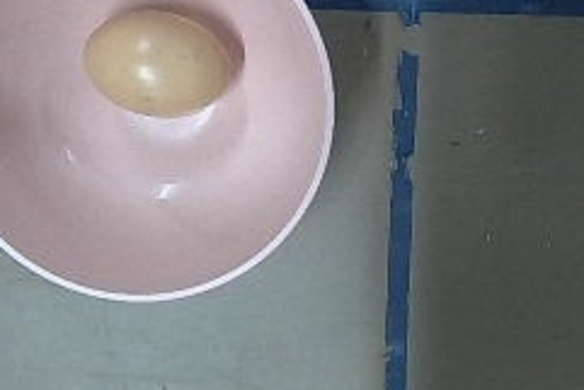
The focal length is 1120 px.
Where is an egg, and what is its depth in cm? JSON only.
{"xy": [156, 61], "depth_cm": 44.8}
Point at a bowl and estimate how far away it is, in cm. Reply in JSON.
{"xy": [42, 185], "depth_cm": 46.7}
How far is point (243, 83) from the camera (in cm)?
47.5
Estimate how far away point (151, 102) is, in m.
0.46
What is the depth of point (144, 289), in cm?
44.5
